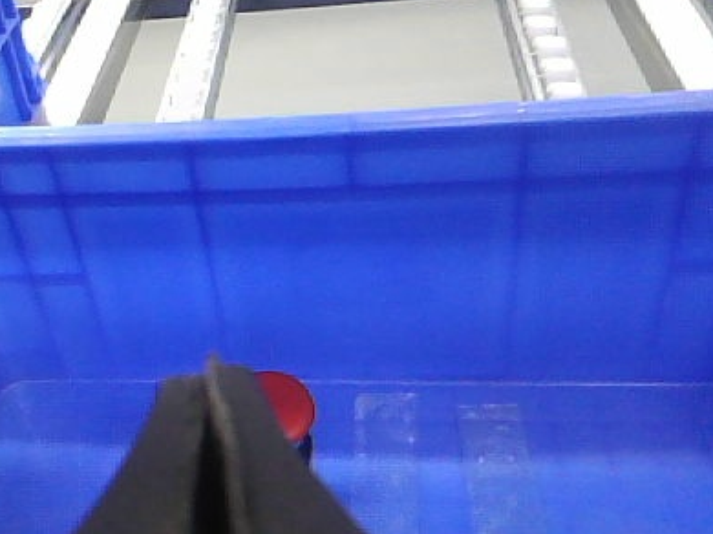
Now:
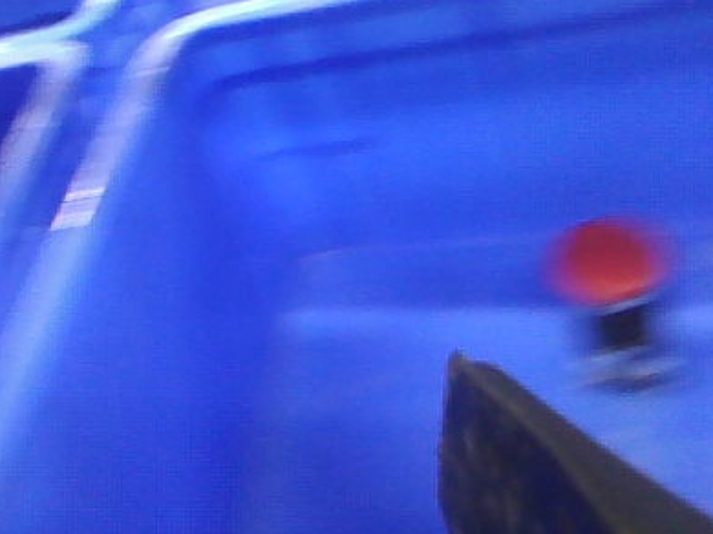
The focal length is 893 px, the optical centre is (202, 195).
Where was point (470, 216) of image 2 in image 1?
[172, 355]
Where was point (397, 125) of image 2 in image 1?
[110, 263]
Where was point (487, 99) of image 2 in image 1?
[190, 250]
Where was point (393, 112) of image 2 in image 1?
[108, 251]
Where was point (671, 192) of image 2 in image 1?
[339, 349]
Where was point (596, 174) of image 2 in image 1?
[280, 327]
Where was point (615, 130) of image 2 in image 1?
[295, 290]
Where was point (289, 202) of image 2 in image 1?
[2, 326]
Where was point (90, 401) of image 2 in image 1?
out of view
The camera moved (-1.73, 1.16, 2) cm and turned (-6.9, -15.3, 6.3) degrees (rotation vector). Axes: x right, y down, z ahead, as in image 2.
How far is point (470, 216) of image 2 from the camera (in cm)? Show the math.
Match in image 1: (172, 355)
Lens distortion: small
Without the rotation = (172, 355) rotated by (6.9, 15.3, -6.3) degrees = (425, 237)
Disparity in x = 425 - 470 = -45 px
Pixels from centre = 425 - 202 = 223 px
Depth = (focal length × move right - pixels from centre × move ahead) / disparity = (893 × (-1.73) - 223 × 2) / (-45) = (-1544.89 - 446) / (-45) = -1990.89 / (-45) = 44.2 cm
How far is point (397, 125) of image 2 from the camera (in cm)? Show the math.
Match in image 1: (110, 263)
Lens distortion: small
Without the rotation = (110, 263) rotated by (6.9, 15.3, -6.3) degrees = (352, 151)
Disparity in x = 352 - 397 = -45 px
Pixels from centre = 352 - 202 = 150 px
Depth = (focal length × move right - pixels from centre × move ahead) / disparity = (893 × (-1.73) - 150 × 2) / (-45) = (-1544.89 - 300) / (-45) = -1844.89 / (-45) = 41.0 cm
